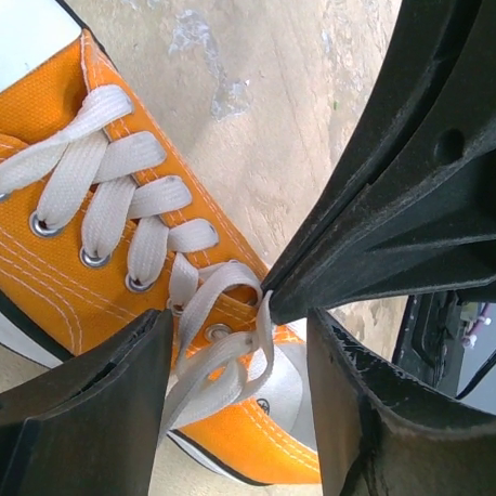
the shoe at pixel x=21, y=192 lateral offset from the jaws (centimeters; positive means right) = -5.8
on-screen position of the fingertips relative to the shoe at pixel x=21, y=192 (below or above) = below
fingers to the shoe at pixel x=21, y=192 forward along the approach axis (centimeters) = 1.3
